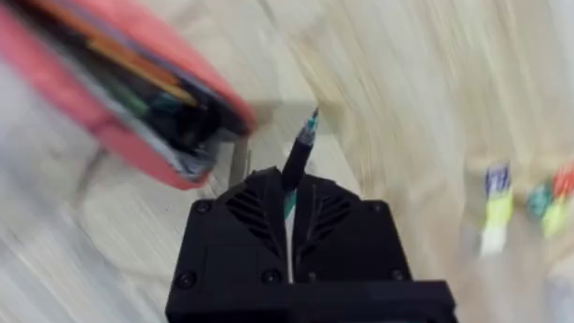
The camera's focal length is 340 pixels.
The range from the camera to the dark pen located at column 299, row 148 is 20.1 cm.
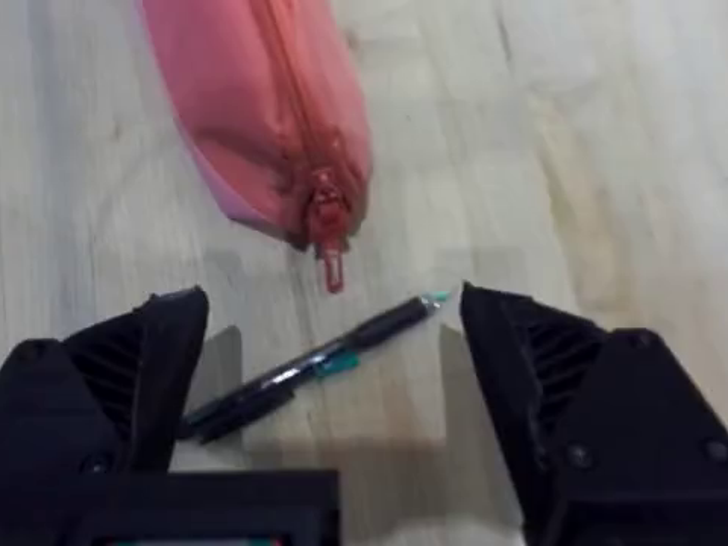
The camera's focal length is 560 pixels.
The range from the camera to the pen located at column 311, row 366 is 25.8 cm.
